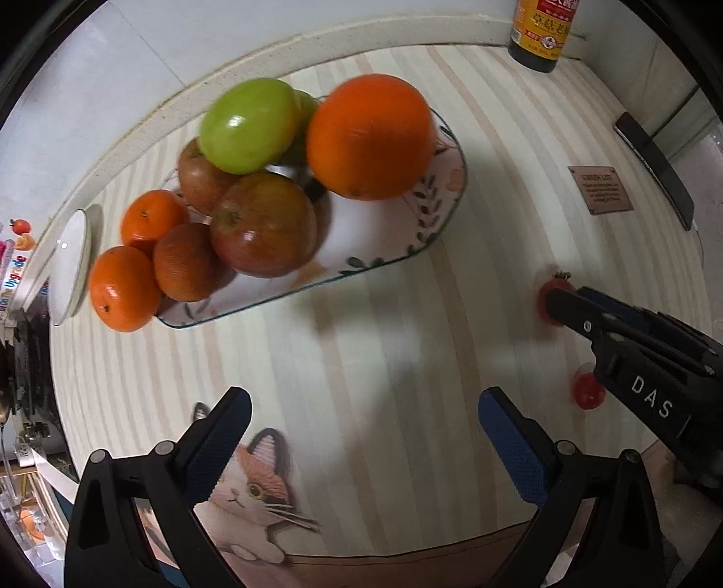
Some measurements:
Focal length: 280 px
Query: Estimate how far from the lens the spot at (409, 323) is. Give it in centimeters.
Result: 17.5 cm
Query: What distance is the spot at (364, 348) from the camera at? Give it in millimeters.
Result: 176 mm
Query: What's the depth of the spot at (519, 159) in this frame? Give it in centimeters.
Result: 17.7 cm
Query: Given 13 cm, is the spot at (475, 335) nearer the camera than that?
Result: No
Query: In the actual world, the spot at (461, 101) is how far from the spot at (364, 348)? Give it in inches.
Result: 9.1 in
